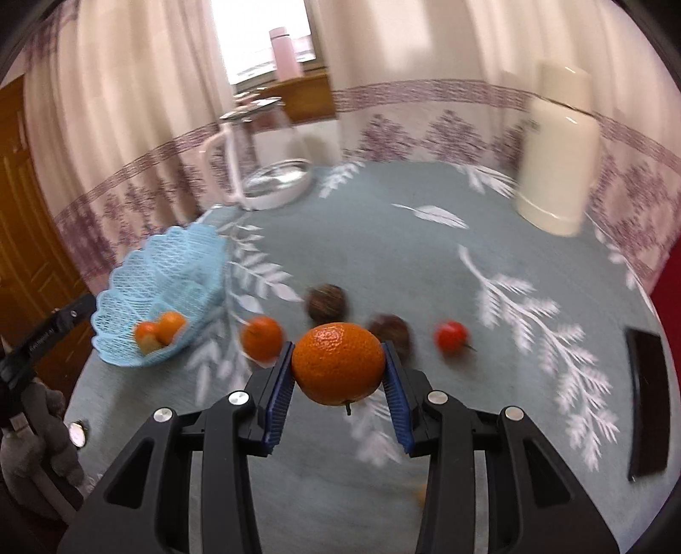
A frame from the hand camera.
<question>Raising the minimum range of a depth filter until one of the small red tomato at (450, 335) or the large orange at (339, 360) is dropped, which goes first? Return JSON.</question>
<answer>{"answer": "the large orange"}</answer>
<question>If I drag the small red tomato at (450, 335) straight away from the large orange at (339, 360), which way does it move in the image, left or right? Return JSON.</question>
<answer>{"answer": "right"}</answer>
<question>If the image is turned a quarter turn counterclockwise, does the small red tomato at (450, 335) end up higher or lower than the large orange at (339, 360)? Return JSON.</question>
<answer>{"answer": "higher"}</answer>
